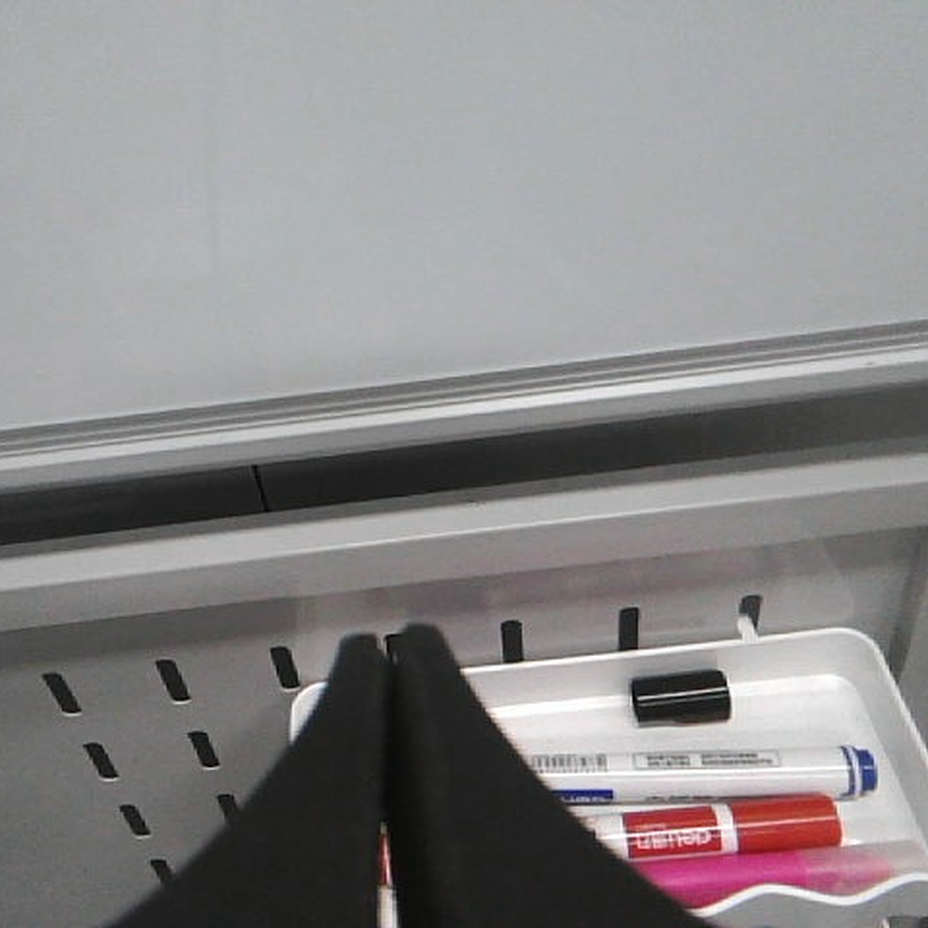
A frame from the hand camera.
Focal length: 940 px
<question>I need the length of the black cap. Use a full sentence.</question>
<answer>End to end, the black cap spans about 32 millimetres.</answer>
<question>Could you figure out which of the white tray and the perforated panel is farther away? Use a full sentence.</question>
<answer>Between the perforated panel and the white tray, the one that lies farther from the camera is the perforated panel.</answer>
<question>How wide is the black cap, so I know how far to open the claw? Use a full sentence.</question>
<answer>The breadth of the black cap is about 17 millimetres.</answer>
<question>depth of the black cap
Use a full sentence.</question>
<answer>From where the picture was taken, the black cap is about 320 millimetres away.</answer>
